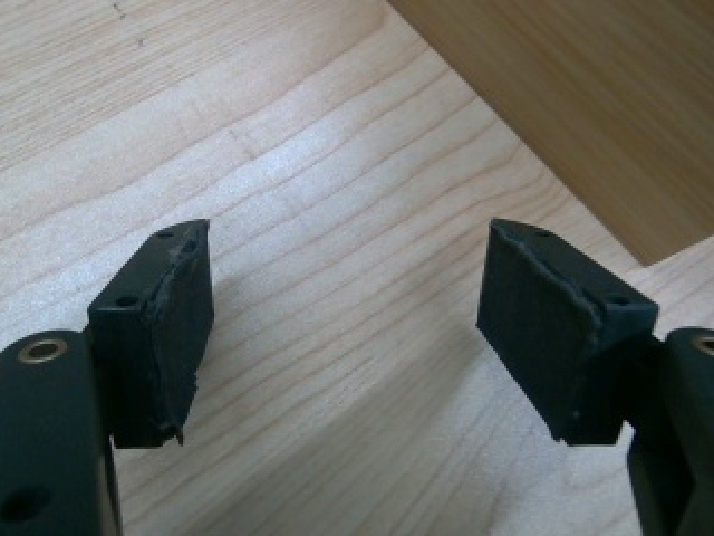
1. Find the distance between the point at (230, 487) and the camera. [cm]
9.3cm.
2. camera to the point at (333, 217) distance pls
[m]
0.116m.
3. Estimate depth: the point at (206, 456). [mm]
94mm.
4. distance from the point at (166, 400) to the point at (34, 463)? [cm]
2.3cm.
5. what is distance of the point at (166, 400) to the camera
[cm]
6.9cm.
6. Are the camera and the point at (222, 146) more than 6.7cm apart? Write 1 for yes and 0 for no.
1
